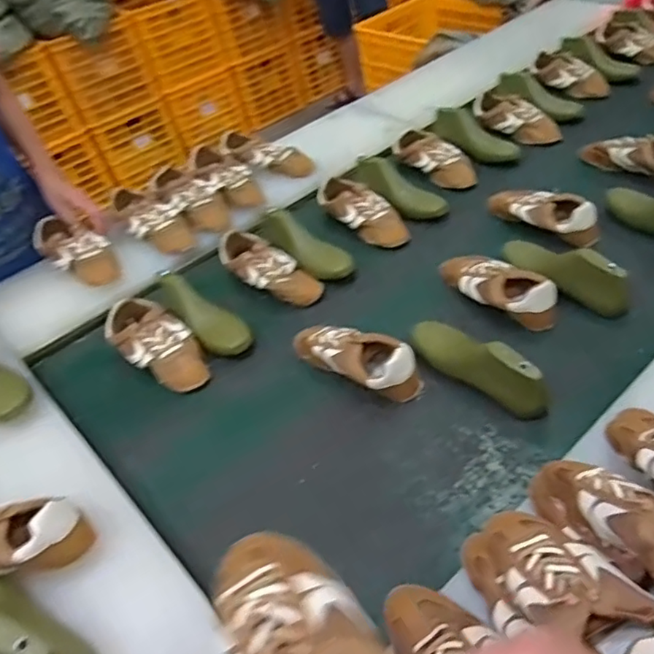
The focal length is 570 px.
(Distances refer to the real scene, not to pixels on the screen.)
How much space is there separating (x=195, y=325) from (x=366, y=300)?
0.985ft

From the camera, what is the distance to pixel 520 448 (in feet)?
2.465

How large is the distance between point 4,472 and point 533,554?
738mm

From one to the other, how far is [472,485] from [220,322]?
52.6 centimetres

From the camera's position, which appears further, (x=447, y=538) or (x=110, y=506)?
(x=110, y=506)

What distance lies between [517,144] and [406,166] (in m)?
0.265

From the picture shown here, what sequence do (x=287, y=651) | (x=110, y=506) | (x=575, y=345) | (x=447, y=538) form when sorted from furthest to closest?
(x=575, y=345) → (x=110, y=506) → (x=447, y=538) → (x=287, y=651)

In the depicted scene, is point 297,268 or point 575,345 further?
point 297,268

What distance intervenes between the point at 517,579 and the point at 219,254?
2.879ft

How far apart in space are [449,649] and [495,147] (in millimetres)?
1108

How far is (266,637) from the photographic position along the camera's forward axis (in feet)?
1.196

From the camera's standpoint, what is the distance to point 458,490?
0.725 metres

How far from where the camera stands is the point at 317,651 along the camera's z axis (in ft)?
1.103

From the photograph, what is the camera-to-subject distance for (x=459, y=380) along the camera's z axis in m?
0.851

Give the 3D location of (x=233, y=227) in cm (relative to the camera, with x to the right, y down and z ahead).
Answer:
(-18.6, -20.2, 126.0)

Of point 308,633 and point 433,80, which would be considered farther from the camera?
point 433,80

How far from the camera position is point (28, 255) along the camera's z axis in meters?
1.257

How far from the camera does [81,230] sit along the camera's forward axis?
1227 mm

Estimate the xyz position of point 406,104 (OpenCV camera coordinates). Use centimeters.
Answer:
(22.1, -57.7, 155.0)

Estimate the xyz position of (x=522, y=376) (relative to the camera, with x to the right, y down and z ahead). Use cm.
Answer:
(26.9, 6.9, 75.2)

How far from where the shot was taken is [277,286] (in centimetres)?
108.7

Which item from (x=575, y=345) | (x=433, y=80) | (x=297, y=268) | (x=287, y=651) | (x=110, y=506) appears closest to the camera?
(x=287, y=651)

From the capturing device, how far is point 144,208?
1267mm
